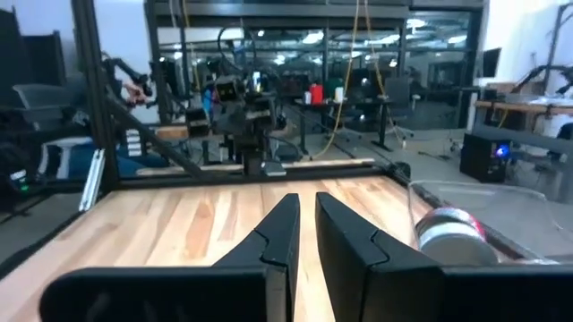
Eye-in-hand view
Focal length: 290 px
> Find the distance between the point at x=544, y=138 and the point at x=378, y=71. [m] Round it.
2.39
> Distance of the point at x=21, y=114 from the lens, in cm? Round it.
72
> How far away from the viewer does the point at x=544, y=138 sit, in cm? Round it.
291
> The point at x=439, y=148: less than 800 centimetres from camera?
yes
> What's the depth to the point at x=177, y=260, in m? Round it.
0.44
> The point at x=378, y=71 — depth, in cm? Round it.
464
